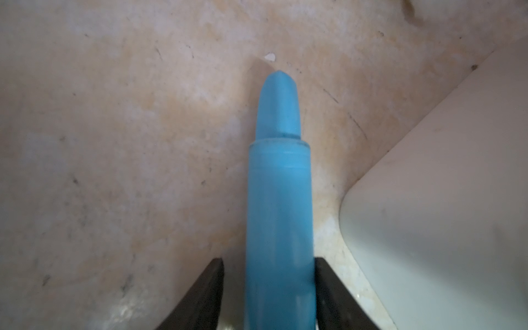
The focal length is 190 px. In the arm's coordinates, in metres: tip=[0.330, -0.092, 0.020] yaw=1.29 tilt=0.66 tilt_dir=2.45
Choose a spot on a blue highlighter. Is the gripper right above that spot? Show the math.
Blue highlighter: pixel (280, 214)
Spot straight below the gripper: (267, 268)
Offset right in the image ≈ 0.000 m
Offset up in the image ≈ 0.027 m
Image right, in the arm's axes = (cos(yaw), sin(yaw)) = (cos(1.29), sin(1.29)) = (0.277, 0.961)
Image up, in the arm's axes = (-sin(yaw), cos(yaw)) = (-0.961, 0.277)
Move = offset right × image right + offset up × image up = 0.000 × (0.277, 0.961) + 0.027 × (-0.961, 0.277) = (-0.026, 0.007) m
Target = tip + move = (0.330, -0.092) + (-0.026, 0.007) = (0.304, -0.085) m
Length of the move = √((-0.026)² + 0.007²) = 0.027 m
Lined up (within 0.02 m)? 0.027 ≥ 0.02, so no
